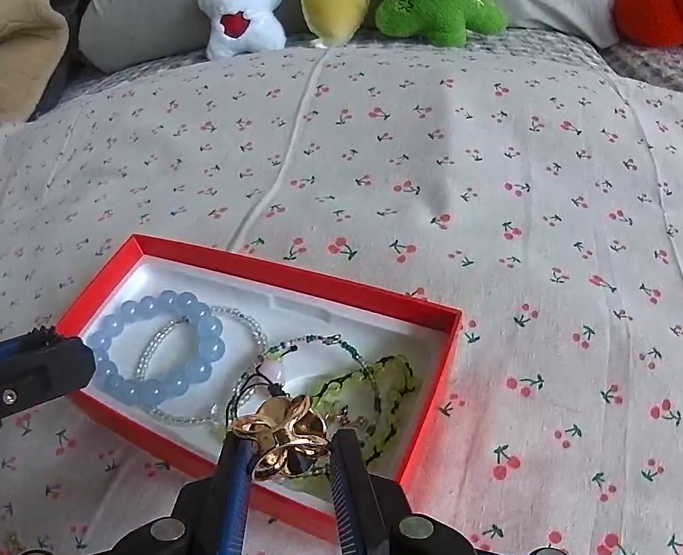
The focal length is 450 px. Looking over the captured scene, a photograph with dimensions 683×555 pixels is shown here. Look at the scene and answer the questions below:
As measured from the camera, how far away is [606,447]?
0.557 feet

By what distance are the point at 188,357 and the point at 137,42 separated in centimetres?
68.7

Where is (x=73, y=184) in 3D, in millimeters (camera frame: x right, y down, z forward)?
(-281, -107, 409)

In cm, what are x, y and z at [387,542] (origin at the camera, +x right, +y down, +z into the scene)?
(1.0, 4.8, 7.1)

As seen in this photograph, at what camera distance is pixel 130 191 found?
1.206ft

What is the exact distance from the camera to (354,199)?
0.994ft

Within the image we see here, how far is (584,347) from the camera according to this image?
20.3 centimetres

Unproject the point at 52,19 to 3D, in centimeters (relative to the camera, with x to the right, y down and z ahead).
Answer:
(-48.6, -48.0, 57.5)

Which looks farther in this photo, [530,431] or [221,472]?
[530,431]

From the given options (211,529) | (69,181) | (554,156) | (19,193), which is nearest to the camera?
(211,529)

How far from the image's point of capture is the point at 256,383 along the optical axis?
0.176 meters

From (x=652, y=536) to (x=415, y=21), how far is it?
555 mm

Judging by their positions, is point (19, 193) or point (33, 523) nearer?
point (33, 523)

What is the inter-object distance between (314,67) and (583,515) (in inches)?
16.18

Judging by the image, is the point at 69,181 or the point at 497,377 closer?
the point at 497,377

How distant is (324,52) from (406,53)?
0.086 metres

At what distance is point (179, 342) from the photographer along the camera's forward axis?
199 mm

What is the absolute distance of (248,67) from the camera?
427mm

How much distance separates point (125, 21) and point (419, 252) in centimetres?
68.5

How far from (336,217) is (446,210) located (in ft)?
0.234

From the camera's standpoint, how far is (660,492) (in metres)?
0.146

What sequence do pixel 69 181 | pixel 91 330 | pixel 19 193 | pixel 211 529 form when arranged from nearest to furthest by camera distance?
pixel 211 529
pixel 91 330
pixel 69 181
pixel 19 193

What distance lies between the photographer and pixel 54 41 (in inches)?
24.65
